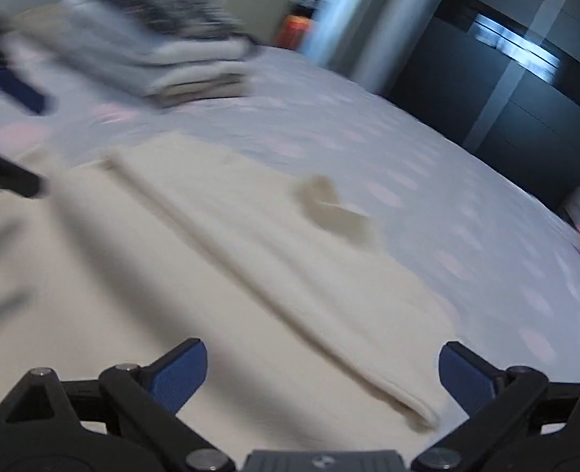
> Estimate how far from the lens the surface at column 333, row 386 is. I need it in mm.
294 millimetres.
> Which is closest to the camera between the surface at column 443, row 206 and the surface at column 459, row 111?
The surface at column 443, row 206.
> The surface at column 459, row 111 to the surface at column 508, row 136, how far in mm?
364 millimetres.
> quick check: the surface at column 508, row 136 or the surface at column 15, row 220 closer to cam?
The surface at column 15, row 220.
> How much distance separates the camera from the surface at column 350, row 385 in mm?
301 millimetres.
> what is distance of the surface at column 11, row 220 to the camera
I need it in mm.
284 millimetres.
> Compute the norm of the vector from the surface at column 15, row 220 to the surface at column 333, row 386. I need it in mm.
304 millimetres.
